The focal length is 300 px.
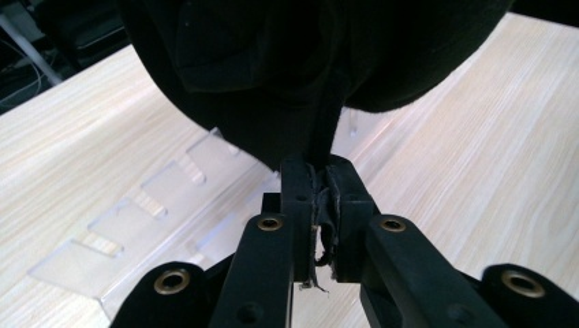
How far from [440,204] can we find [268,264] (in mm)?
223

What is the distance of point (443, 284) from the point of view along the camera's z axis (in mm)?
55

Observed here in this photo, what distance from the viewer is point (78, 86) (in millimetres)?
390

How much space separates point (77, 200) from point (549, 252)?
399mm

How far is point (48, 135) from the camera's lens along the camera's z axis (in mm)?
339

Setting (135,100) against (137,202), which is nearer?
(137,202)

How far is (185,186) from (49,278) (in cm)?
9.7

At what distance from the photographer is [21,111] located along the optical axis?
1.213 ft

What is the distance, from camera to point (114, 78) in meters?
0.394

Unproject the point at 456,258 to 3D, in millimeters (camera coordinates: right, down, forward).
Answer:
(123, 70, 216)

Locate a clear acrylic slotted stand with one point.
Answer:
[130,233]

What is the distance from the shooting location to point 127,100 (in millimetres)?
363

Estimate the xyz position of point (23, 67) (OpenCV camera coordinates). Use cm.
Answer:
(-135.8, -49.4, 150.4)

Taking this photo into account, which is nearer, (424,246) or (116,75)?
(424,246)

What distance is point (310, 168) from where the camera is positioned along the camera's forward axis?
0.108m

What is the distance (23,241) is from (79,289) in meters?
0.104

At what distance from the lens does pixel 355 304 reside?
20.8 centimetres
